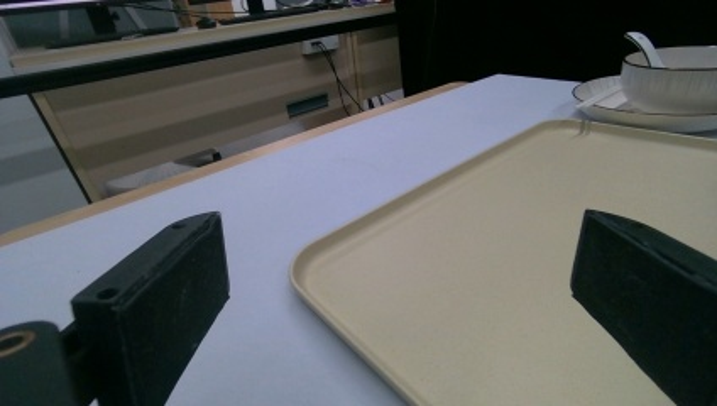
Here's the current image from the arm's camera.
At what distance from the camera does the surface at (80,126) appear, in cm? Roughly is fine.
Roughly 112 cm
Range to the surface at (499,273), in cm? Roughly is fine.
Roughly 23 cm
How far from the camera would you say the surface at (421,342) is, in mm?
Roughly 196 mm
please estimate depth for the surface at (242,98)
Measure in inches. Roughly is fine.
Roughly 55 in
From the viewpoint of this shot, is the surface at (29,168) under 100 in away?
Yes
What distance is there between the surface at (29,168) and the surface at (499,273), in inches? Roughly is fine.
Roughly 51 in
